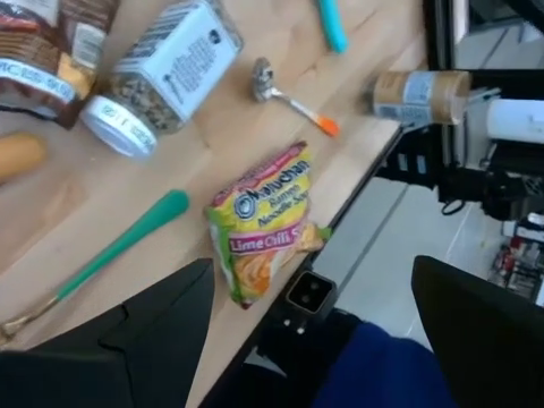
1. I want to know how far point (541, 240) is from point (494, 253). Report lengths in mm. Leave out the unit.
679
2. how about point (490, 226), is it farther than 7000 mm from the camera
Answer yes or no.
No.
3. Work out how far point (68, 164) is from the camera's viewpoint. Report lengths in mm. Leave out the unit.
224
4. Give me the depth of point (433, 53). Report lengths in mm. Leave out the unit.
577
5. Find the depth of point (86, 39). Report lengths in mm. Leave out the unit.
197
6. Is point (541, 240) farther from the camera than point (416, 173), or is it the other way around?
point (541, 240)
